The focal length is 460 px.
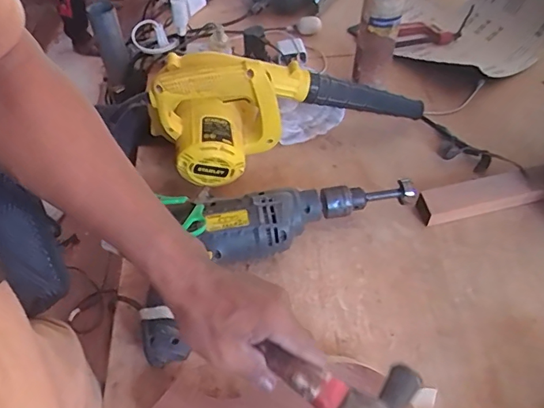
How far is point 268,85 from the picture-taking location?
556mm

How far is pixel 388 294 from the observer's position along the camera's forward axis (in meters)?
0.55

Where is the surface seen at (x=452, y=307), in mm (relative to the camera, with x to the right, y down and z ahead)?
(211, 121, 540)

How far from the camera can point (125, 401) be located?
0.48m

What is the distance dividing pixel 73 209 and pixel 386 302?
14.38 inches

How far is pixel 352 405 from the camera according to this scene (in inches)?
14.11

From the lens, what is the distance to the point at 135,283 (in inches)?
22.53

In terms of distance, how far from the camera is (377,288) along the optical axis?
560 mm

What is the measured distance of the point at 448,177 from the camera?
669 mm

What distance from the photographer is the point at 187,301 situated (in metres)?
0.36

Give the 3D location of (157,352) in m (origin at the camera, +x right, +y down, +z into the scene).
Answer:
(-0.118, 0.153, 0.471)

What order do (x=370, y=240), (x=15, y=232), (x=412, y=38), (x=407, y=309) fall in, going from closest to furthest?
(x=15, y=232) < (x=407, y=309) < (x=370, y=240) < (x=412, y=38)

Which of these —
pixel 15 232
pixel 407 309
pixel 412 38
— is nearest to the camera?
pixel 15 232

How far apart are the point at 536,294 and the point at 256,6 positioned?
0.73 m

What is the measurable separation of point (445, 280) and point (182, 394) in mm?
333

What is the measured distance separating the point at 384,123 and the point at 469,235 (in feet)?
0.72

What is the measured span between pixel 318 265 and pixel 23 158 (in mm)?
358

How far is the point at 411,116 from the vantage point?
0.71 metres

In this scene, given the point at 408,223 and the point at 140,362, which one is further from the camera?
the point at 408,223

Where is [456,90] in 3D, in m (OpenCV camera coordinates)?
(0.322, -0.198, 0.804)

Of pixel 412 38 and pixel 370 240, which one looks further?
pixel 412 38

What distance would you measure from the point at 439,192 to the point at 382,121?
15.8cm

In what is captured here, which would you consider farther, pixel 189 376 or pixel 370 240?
pixel 370 240
